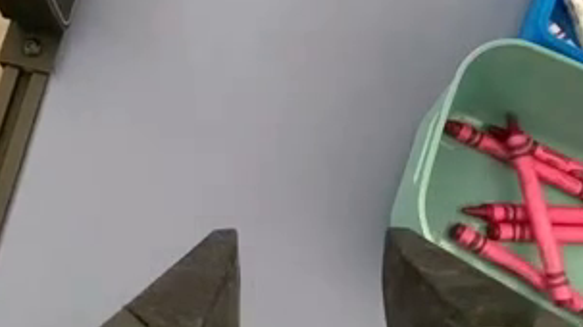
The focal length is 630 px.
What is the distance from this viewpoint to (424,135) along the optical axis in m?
0.271

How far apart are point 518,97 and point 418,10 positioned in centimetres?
7.0

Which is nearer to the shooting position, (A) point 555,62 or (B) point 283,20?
(A) point 555,62

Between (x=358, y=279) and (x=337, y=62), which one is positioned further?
(x=337, y=62)

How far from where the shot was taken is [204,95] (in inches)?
11.59

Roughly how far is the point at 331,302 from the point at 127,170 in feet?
0.357

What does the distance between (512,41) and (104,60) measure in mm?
179

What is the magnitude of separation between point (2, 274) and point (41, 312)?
2.3cm

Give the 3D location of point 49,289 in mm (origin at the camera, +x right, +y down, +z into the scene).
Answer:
(-103, 53, 261)

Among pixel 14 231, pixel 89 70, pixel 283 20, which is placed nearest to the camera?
pixel 14 231

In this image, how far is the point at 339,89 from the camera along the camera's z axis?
30.8 cm

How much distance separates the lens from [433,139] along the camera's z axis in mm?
249

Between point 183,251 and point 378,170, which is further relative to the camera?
point 378,170

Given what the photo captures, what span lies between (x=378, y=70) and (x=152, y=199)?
0.127 metres

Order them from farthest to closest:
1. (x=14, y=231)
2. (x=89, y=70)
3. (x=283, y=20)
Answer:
(x=283, y=20)
(x=89, y=70)
(x=14, y=231)

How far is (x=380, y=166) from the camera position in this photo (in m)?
0.303

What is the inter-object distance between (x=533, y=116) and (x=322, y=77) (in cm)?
10.1

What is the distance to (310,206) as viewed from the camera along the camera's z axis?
0.957 ft

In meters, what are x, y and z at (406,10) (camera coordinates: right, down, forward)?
(0.059, -0.078, 0.325)

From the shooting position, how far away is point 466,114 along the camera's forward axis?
0.309 meters

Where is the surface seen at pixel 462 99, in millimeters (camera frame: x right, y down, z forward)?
(80, -30, 300)

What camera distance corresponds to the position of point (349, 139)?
0.303m

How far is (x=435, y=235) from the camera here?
0.295 m
